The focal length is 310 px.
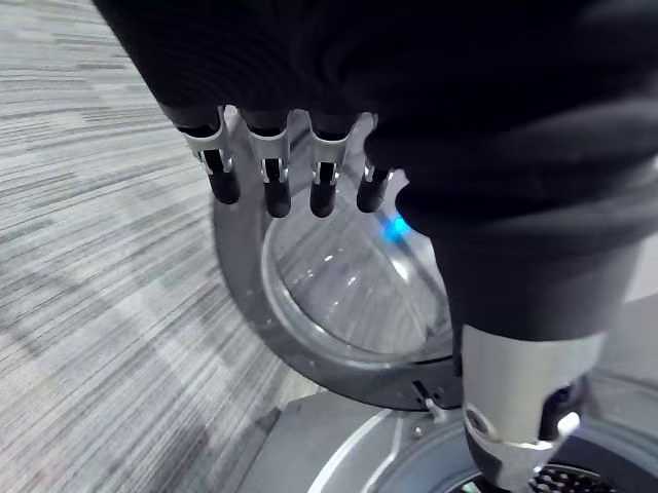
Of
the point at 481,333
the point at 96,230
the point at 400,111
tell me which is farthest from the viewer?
the point at 96,230

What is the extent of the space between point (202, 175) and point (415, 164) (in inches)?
38.06

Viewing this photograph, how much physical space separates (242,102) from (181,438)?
23.77 inches

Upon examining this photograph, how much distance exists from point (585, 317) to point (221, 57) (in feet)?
0.328

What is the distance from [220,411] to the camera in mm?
583

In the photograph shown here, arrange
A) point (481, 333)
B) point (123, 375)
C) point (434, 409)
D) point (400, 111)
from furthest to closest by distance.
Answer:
1. point (123, 375)
2. point (434, 409)
3. point (481, 333)
4. point (400, 111)

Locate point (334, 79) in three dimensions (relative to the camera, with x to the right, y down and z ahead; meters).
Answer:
(0.000, -0.038, 0.067)

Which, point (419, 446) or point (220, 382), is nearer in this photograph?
point (419, 446)

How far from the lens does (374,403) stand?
390 millimetres

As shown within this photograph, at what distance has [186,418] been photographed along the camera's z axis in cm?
54.3

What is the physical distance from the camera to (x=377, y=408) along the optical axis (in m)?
0.409

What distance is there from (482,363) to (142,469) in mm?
581

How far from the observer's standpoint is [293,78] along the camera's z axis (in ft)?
0.234

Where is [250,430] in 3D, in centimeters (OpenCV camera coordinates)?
(-16.6, 33.6, 60.0)

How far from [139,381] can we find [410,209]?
614 millimetres

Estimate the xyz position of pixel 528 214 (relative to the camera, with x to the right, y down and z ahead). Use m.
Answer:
(0.035, -0.008, 0.055)

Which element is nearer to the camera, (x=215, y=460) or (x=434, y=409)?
(x=434, y=409)

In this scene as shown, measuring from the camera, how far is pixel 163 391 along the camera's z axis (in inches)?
21.35

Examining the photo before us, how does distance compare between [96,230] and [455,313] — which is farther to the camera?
[96,230]

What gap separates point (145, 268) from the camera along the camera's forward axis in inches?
25.50

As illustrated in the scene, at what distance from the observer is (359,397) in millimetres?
402

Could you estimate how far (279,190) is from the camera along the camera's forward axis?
0.181 m

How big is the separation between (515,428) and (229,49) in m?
0.134
